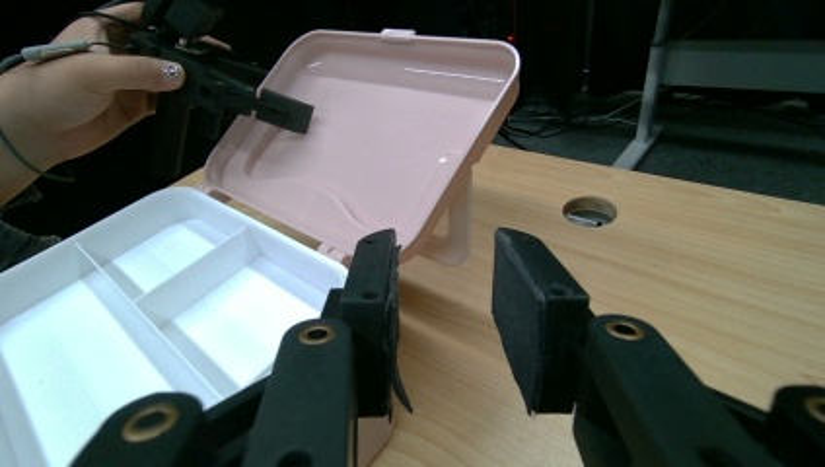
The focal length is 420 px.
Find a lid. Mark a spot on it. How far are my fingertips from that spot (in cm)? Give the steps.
Where the fingertips would meet: pixel (445, 257), depth ≈ 11.2 cm
Lid: pixel (411, 94), depth ≈ 31.4 cm
Ahead = object depth - fingertip depth = 31.4 - 11.2 = 20.2 cm
Right of the fingertips ≈ -0.9 cm
Down from the fingertips ≈ -11.0 cm
Total distance = sqrt(ahead^2 + right^2 + down^2) = sqrt(20.2^2 + (-0.9)^2 + (-11.0)^2) = 23.0 cm
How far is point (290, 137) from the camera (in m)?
0.348
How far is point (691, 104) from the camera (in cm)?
186.2
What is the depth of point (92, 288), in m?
0.279
